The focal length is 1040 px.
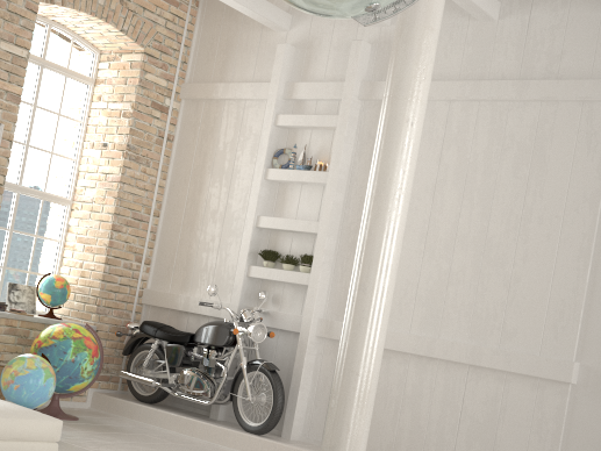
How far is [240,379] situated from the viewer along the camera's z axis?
953cm

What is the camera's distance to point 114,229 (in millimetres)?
10477

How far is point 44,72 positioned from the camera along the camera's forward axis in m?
10.4

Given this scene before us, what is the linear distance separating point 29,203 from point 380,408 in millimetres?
4121

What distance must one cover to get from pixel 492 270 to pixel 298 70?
2926 mm

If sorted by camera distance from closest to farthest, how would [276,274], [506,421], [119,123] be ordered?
[506,421]
[276,274]
[119,123]

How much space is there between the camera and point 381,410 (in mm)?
9150

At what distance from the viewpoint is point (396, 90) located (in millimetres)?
5670

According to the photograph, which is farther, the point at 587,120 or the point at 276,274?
the point at 276,274

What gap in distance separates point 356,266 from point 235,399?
4258 millimetres

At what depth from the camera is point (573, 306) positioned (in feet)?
27.5

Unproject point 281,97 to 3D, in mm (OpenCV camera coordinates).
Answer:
(-193, -1261, 10312)

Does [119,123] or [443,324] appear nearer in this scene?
[443,324]

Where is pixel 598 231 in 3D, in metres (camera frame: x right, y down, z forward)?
(2.31, 0.06, 8.42)

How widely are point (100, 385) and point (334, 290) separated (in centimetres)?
272

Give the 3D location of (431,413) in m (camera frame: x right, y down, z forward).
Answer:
(1.10, 1.59, 8.89)

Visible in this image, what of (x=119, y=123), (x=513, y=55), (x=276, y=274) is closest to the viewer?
(x=513, y=55)

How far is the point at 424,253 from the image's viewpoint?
9.20 meters

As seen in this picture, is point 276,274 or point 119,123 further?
point 119,123

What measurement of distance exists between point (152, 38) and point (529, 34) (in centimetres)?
382

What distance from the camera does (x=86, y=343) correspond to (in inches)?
361

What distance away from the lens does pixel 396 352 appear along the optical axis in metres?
9.17

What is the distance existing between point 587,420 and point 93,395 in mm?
4825
